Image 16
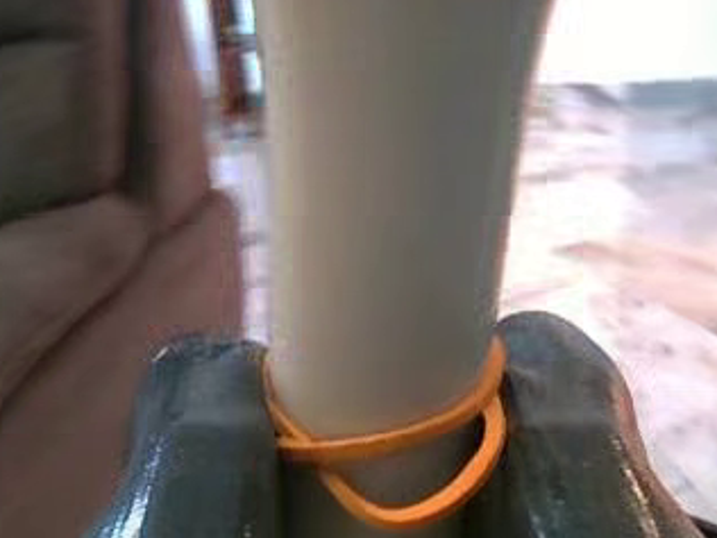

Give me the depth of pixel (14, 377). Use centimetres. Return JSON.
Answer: {"result_cm": 85.4}
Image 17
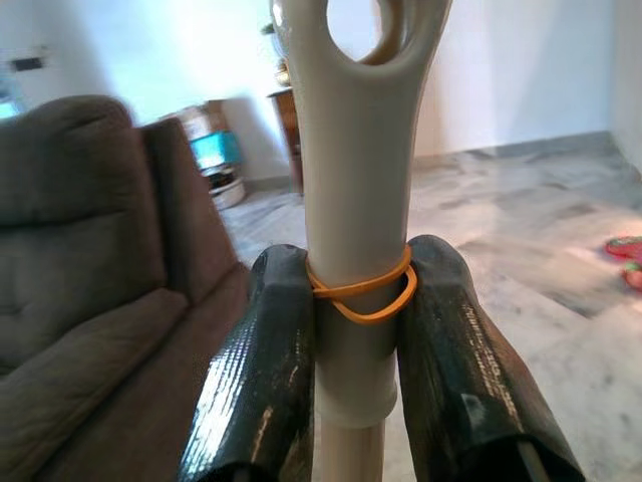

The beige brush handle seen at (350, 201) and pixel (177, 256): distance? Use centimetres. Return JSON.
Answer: {"result_cm": 86.2}
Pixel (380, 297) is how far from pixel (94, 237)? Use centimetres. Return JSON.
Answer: {"result_cm": 84.6}
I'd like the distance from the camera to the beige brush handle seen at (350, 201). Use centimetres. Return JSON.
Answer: {"result_cm": 7.0}
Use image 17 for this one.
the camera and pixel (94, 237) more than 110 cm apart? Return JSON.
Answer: {"result": false}
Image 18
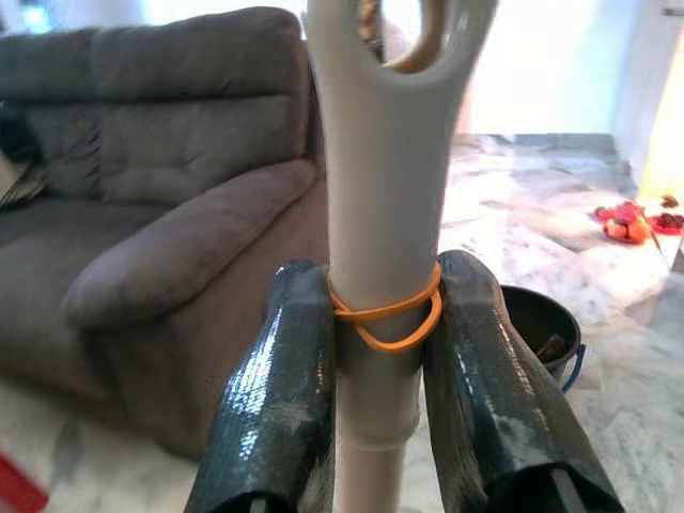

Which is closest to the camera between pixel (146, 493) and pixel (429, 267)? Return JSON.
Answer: {"result": "pixel (429, 267)"}
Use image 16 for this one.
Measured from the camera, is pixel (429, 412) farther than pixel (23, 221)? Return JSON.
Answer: {"result": false}
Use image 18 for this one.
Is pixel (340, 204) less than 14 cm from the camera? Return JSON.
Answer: {"result": true}
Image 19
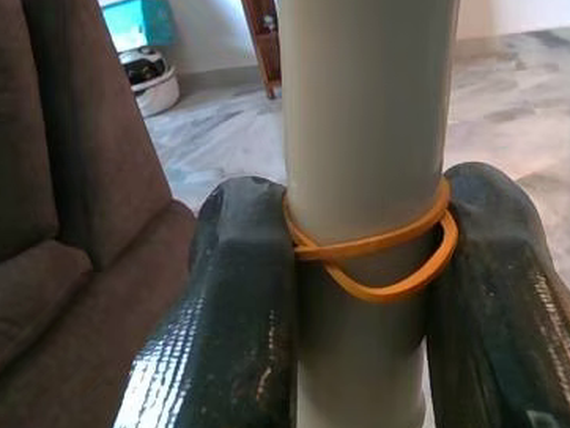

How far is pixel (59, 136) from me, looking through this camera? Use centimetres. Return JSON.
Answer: {"result_cm": 86.0}
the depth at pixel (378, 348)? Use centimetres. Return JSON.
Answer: {"result_cm": 8.5}
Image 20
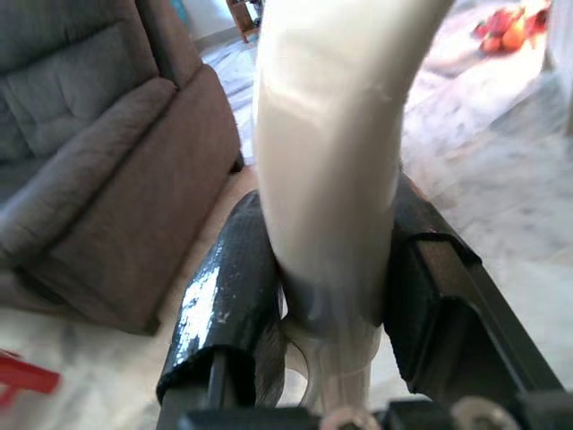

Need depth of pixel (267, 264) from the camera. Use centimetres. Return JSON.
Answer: {"result_cm": 7.1}
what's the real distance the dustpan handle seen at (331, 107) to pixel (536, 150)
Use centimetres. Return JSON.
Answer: {"result_cm": 122.5}
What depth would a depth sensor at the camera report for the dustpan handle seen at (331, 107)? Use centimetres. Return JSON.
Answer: {"result_cm": 9.2}
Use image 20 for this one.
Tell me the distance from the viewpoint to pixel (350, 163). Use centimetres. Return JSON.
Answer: {"result_cm": 9.7}
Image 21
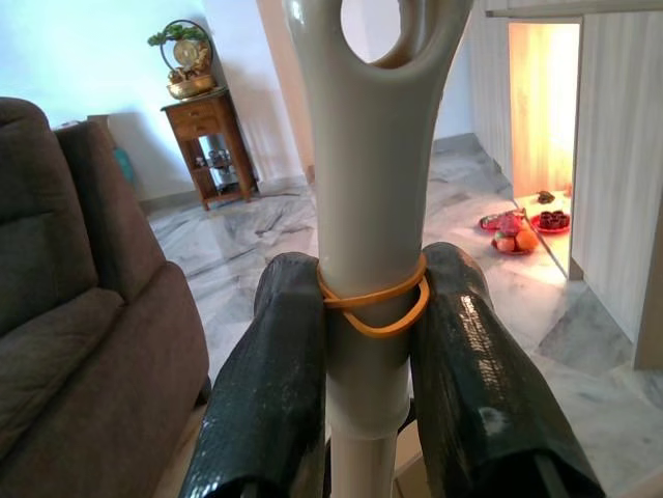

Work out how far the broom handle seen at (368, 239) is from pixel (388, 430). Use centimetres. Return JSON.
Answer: {"result_cm": 5.6}
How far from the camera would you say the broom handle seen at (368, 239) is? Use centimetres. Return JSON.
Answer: {"result_cm": 7.2}
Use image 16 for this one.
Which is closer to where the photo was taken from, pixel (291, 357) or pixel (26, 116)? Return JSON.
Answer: {"result": "pixel (291, 357)"}
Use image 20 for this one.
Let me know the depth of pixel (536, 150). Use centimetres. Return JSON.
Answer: {"result_cm": 106.9}
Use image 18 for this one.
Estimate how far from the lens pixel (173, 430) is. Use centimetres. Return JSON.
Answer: {"result_cm": 93.4}
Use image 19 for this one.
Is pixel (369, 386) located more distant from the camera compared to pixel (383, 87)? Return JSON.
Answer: {"result": true}
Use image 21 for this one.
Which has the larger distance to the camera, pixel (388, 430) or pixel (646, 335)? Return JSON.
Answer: {"result": "pixel (646, 335)"}
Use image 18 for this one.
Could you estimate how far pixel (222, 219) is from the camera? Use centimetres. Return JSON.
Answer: {"result_cm": 90.9}
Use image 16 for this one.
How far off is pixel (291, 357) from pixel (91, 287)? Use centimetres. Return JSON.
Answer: {"result_cm": 90.0}
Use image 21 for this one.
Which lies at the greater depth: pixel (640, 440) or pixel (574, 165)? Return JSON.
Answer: {"result": "pixel (574, 165)"}
